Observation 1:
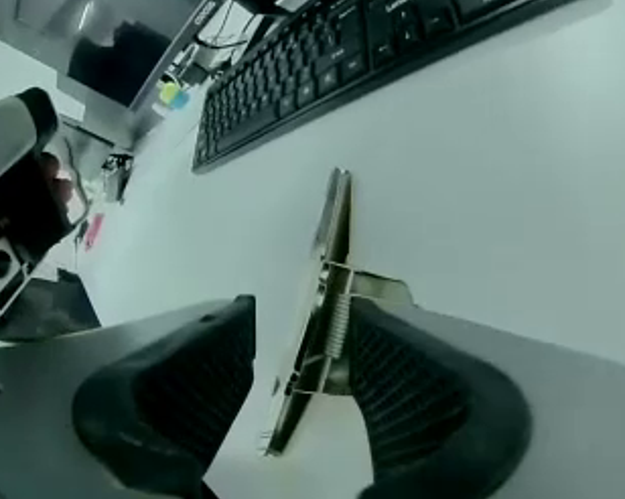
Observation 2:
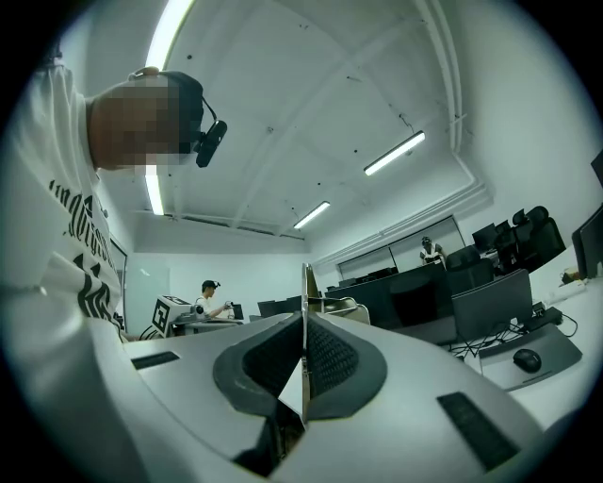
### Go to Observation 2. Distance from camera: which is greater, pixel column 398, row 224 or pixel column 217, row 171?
pixel column 398, row 224

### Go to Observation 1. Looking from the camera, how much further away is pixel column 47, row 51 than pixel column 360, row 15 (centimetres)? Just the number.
14.7

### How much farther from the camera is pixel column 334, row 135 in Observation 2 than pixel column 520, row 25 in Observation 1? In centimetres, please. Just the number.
198.7

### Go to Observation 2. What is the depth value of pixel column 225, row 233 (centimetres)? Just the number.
375.2

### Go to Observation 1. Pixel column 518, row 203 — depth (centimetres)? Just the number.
11.9

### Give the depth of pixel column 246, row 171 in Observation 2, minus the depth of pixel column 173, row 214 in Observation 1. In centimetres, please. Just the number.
202.2

